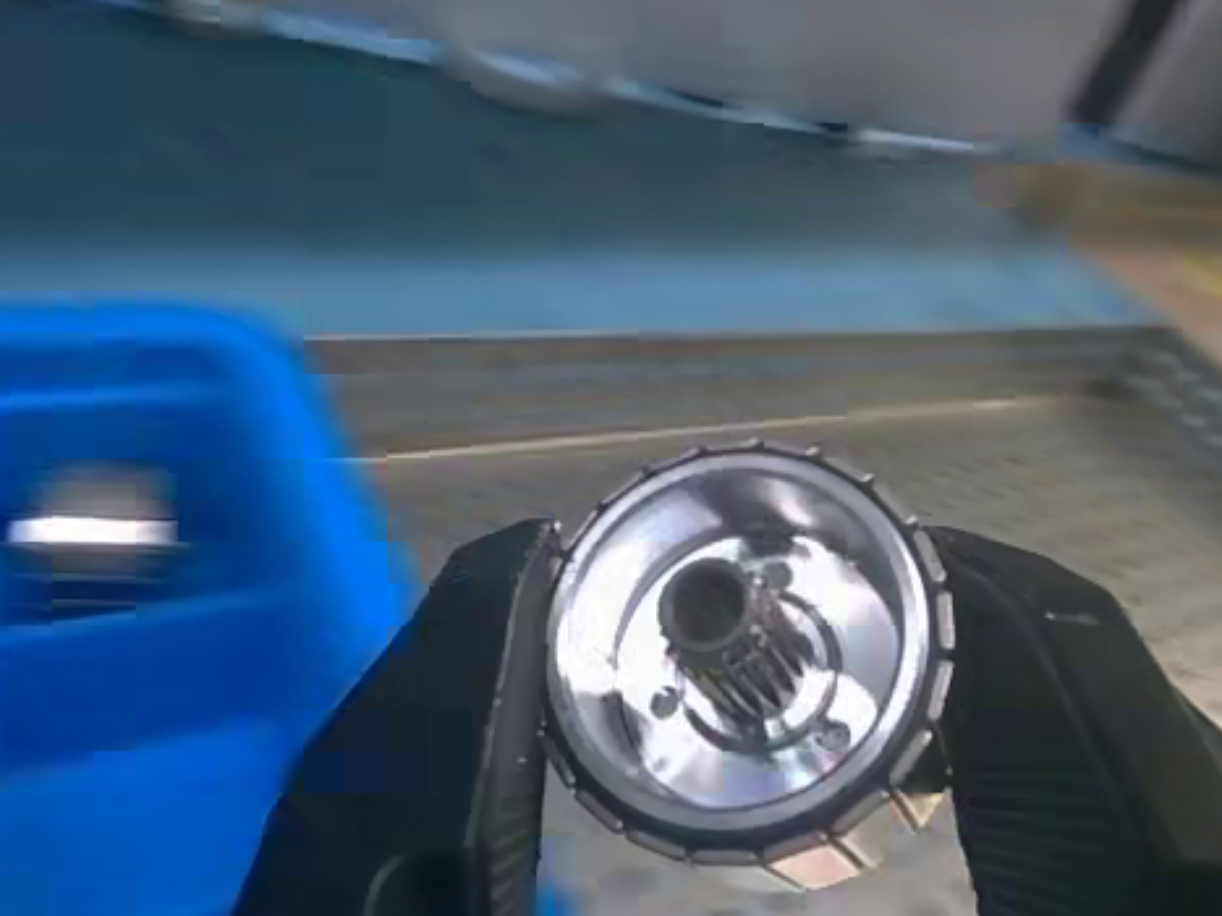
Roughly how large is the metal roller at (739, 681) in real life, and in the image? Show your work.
Actual span ≈ 3.8 cm
Edge pixels: (695, 859), (797, 451)
Span in the image = √((797 − 695)² + (859 − 451)²) = 421 px
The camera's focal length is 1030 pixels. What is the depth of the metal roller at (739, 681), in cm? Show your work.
Depth = focal length × actual span ÷ span in the image = 1030 × 3.8 ÷ 421 = 9.3 cm
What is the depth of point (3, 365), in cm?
19.8
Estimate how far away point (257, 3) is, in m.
0.50
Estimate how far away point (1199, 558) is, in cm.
38.4
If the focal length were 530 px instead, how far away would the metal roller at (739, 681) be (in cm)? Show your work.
Depth = focal length × actual span ÷ span in the image = 530 × 3.8 ÷ 421 = 4.8 cm
